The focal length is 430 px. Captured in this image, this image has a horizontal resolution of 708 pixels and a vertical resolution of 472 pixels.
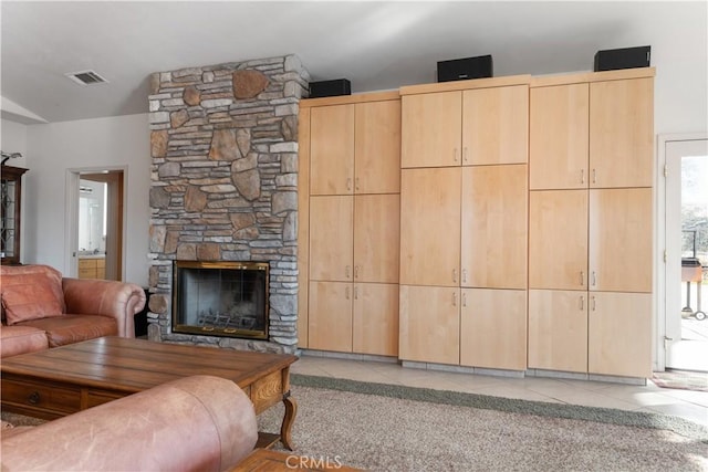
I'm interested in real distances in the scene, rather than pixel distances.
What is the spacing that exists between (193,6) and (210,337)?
118 inches

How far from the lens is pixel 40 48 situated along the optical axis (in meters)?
4.27

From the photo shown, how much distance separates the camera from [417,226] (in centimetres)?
369

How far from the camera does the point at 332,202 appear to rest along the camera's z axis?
4.03 metres

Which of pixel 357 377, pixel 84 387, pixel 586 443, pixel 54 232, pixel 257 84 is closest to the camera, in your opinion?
pixel 84 387

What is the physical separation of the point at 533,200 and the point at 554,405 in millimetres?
1573

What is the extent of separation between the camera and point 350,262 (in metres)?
3.97

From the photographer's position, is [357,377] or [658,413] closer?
[658,413]

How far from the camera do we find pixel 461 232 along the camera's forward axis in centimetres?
358

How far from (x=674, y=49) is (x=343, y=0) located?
9.12 ft

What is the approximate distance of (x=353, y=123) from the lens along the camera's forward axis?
13.0ft

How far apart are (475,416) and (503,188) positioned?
70.2 inches

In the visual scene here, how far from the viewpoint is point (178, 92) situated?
4449mm

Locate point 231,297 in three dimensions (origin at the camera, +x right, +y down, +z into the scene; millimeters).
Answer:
(-1243, 630, 4336)

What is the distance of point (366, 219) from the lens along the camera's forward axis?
12.9 ft

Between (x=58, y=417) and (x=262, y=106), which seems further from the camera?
(x=262, y=106)

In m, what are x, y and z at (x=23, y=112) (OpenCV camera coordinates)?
(-4.24, -1.59, 5.47)

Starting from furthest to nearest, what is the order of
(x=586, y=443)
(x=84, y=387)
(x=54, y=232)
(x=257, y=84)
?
(x=54, y=232)
(x=257, y=84)
(x=586, y=443)
(x=84, y=387)

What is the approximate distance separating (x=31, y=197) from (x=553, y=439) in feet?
22.4

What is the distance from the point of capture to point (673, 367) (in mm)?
3707

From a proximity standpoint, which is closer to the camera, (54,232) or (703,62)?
(703,62)

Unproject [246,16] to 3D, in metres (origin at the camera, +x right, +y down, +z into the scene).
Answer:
(-0.90, -1.84, 3.56)

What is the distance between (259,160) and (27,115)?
3.69 metres
